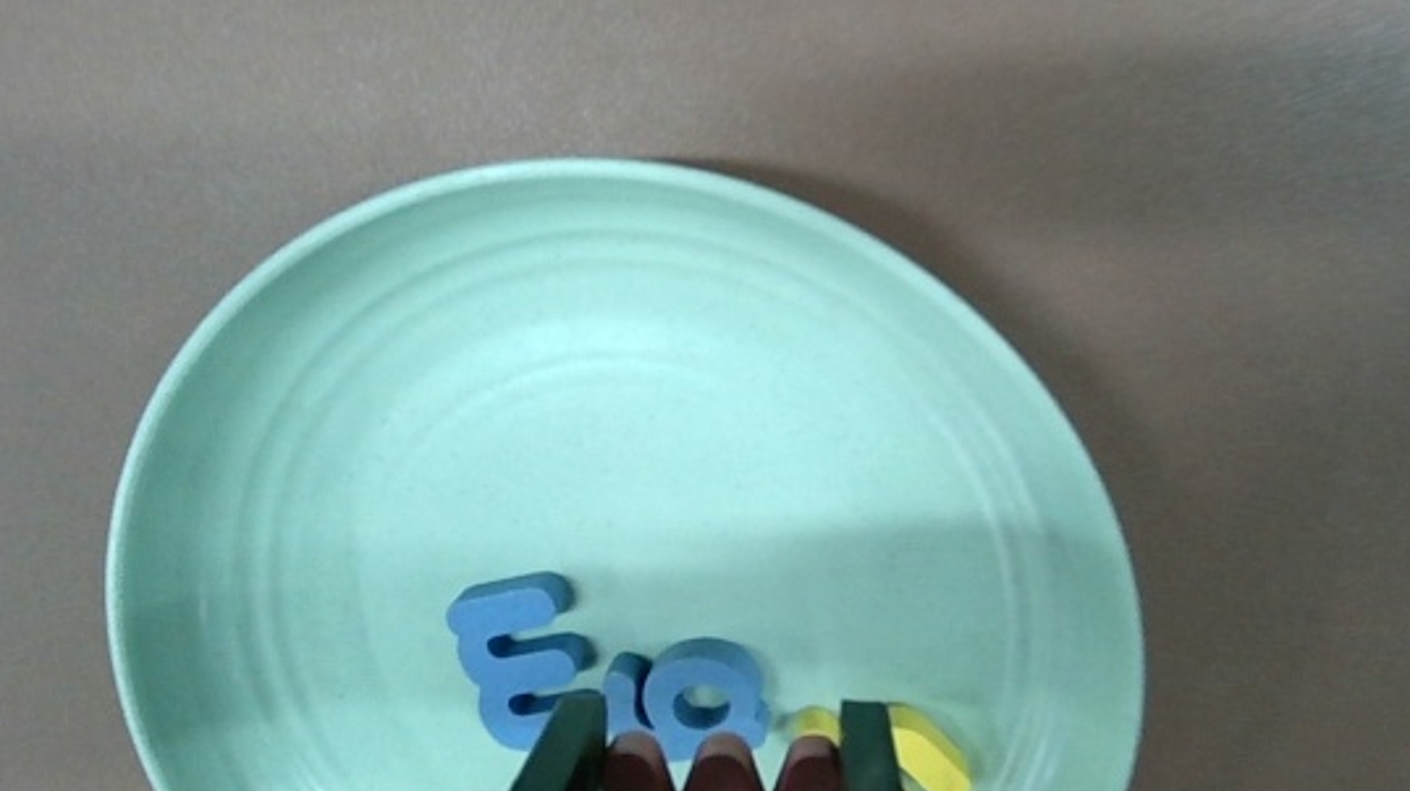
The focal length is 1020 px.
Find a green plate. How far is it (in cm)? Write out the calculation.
Position in the image: (651, 383)
Endpoints: (117, 507), (1115, 519)
Span in pixels = sqrt((1115 - 117)^2 + (519 - 507)^2) = 998 px
Actual span ≈ 18.5 cm
Depth = focal length * actual span / span in pixels = 1020 * 18.5 / 998 = 18.9 cm
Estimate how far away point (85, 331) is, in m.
0.212
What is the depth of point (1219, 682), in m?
0.212
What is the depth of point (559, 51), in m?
0.190
